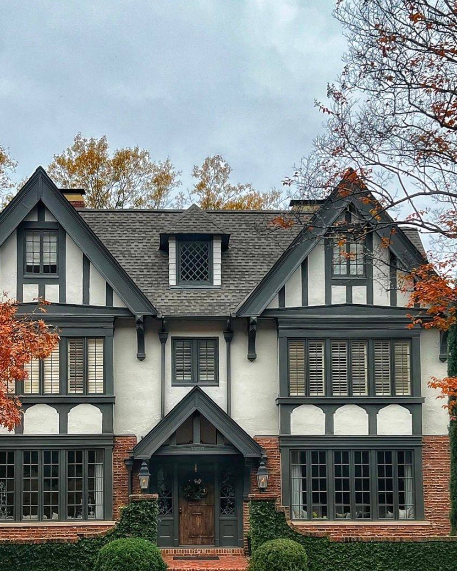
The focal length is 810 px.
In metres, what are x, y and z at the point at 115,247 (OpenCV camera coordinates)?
(-3.65, -1.21, 26.28)

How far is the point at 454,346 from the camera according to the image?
870 inches

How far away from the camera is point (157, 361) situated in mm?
23731

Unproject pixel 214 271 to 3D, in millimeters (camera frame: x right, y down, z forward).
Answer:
(-451, -409, 25099)

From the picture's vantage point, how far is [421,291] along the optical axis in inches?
562

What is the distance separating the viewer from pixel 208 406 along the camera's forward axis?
74.3 ft

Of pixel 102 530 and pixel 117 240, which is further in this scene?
pixel 117 240

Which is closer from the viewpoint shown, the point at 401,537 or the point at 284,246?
the point at 401,537

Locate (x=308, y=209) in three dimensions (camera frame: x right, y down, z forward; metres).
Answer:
(2.76, -2.60, 28.58)

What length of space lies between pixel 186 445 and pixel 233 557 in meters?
3.35

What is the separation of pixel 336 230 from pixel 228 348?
374 inches

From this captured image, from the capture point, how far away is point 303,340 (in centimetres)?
2390

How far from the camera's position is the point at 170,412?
2262 centimetres

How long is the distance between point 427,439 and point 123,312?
31.4 ft

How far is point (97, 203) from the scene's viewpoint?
3773 cm

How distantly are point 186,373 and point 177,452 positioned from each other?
2443 mm

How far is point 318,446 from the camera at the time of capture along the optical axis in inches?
919

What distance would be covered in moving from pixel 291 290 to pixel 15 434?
9016 mm

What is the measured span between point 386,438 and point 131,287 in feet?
28.1

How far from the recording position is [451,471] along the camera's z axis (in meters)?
22.3
